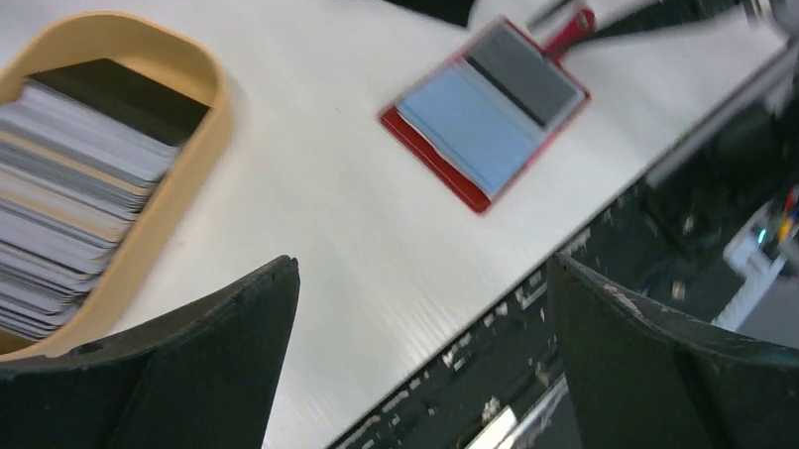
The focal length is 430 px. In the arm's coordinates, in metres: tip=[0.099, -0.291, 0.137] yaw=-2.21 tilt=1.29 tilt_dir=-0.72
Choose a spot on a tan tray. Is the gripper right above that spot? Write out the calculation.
Tan tray: at (97, 35)
Going straight down, the gripper lands at: (368, 320)
Gap right in the picture ≈ -0.171 m
Gap up in the picture ≈ 0.155 m
Picture right, in the arm's axes = (cos(yaw), sin(yaw)) = (cos(-2.21), sin(-2.21)) = (-0.597, -0.803)
Picture up, in the arm's axes = (-sin(yaw), cos(yaw)) = (0.803, -0.597)
Move = gap right × picture right + gap up × picture up = -0.171 × (-0.597, -0.803) + 0.155 × (0.803, -0.597) = (0.227, 0.045) m
New position = tip + move = (0.099, -0.291) + (0.227, 0.045) = (0.326, -0.246) m
Length of the move = √(0.227² + 0.045²) = 0.231 m
Lined up (within 0.02 m)? 0.231 ≥ 0.02, so no
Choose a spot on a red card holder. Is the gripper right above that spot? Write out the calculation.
Red card holder: at (400, 126)
Going straight down, the gripper lands at: (368, 320)
Gap right in the picture ≈ 0.016 m
Gap up in the picture ≈ 0.136 m
Picture right, in the arm's axes = (cos(yaw), sin(yaw)) = (cos(-2.21), sin(-2.21)) = (-0.597, -0.803)
Picture up, in the arm's axes = (-sin(yaw), cos(yaw)) = (0.803, -0.597)
Move = gap right × picture right + gap up × picture up = 0.016 × (-0.597, -0.803) + 0.136 × (0.803, -0.597) = (0.100, -0.094) m
New position = tip + move = (0.099, -0.291) + (0.100, -0.094) = (0.199, -0.385) m
Length of the move = √(0.100² + (-0.094)²) = 0.137 m
Lined up (within 0.02 m)? 0.137 ≥ 0.02, so no
